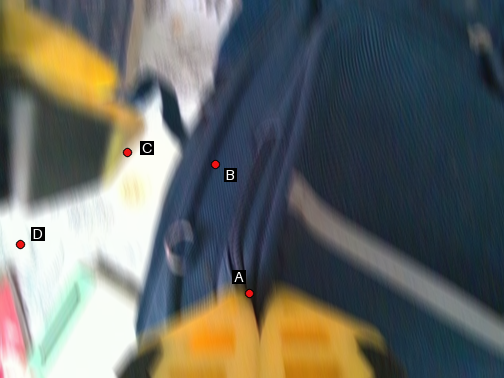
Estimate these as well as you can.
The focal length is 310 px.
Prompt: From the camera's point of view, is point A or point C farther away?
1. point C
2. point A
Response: 1

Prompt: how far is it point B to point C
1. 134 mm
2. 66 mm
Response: 2

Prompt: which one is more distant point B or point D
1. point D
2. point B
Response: 1

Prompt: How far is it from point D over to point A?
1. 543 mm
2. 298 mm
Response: 2

